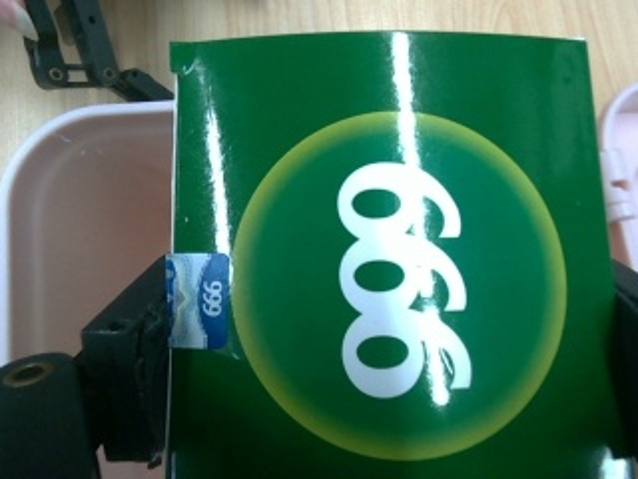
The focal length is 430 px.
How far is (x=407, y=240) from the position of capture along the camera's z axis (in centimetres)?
7.2

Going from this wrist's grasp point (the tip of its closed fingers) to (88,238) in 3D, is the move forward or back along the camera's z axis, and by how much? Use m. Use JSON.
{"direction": "forward", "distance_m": 0.032}

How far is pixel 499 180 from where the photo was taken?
2.87 inches

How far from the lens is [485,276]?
0.071 m

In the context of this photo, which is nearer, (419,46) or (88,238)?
(419,46)

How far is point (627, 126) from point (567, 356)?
122mm

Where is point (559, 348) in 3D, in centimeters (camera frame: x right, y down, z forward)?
(4.0, 1.8, 7.0)

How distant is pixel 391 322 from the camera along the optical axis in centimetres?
7.1

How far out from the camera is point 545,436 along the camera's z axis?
0.226 feet

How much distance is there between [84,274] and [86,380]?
0.284ft

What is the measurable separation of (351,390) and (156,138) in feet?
0.329

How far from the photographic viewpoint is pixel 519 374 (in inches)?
2.74

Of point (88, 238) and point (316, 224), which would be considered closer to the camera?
point (316, 224)

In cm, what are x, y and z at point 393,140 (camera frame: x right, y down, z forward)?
(1.3, -1.7, 7.4)

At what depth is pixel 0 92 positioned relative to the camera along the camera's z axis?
253mm

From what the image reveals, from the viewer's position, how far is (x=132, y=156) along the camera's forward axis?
0.467 feet

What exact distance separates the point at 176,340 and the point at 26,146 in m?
0.079

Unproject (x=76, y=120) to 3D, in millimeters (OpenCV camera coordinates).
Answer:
(-65, -32, 119)

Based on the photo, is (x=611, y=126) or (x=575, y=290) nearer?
(x=575, y=290)

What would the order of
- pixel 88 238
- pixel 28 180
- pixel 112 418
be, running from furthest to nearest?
1. pixel 88 238
2. pixel 28 180
3. pixel 112 418

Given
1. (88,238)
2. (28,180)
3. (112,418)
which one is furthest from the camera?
(88,238)

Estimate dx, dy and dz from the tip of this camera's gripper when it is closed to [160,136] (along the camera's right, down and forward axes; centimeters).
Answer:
(-6.3, -3.7, 2.2)

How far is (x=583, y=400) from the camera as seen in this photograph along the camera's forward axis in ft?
0.228

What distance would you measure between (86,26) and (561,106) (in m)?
0.203

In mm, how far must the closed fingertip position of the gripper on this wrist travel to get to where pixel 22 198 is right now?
94

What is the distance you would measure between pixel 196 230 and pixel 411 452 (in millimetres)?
51

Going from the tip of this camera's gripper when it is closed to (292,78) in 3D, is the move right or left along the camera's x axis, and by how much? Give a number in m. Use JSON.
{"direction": "left", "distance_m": 0.020}
